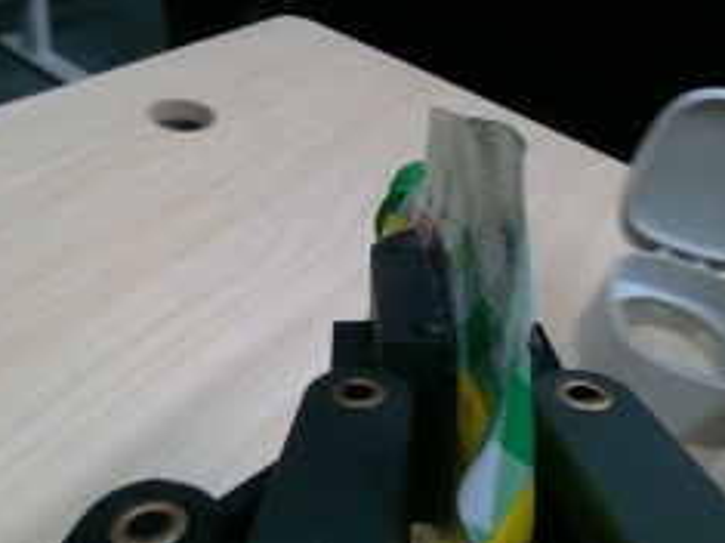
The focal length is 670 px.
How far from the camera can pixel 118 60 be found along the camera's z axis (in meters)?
1.955

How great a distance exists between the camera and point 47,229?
0.393m

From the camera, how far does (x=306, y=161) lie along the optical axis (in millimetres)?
498

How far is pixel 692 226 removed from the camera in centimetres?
31.6

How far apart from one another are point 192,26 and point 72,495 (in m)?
1.524

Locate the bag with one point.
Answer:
(482, 257)

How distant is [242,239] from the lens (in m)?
0.421

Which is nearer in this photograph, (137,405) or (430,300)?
(430,300)

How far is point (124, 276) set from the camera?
0.378m

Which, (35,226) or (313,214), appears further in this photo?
(313,214)

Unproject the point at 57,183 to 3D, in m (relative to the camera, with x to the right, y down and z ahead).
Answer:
(-0.194, -0.056, 0.424)

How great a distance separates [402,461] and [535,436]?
0.016 m

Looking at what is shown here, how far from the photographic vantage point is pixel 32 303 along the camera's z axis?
0.350 metres

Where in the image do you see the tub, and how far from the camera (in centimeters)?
[686, 344], 31.5 centimeters

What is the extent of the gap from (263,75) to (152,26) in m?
1.808

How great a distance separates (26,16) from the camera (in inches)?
70.52

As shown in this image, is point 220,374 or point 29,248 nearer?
point 220,374

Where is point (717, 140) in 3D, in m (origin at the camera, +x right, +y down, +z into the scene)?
(0.157, -0.058, 0.290)

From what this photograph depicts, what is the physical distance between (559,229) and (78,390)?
34.4 centimetres
